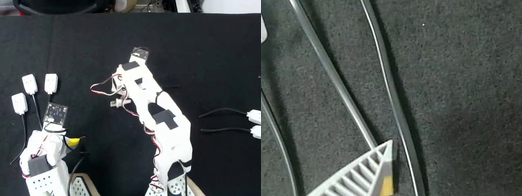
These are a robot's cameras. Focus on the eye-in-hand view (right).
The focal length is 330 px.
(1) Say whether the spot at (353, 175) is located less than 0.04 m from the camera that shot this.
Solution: no
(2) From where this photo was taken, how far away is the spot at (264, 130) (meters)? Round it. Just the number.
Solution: 0.17
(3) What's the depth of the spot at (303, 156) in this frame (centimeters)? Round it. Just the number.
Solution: 16
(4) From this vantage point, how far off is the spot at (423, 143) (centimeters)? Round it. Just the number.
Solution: 15
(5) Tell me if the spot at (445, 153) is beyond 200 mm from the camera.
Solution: no
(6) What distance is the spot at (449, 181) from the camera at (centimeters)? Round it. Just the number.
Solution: 14
